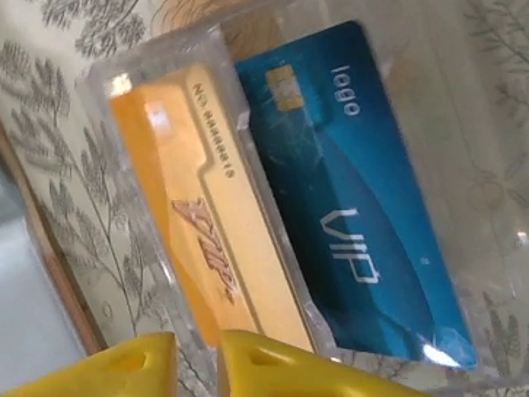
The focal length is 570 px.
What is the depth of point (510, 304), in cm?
18.3
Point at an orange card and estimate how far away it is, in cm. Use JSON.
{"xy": [209, 215], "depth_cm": 15.6}
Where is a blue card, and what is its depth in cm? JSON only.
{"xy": [362, 215], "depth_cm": 13.8}
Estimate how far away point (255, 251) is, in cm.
14.6
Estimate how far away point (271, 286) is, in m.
0.146
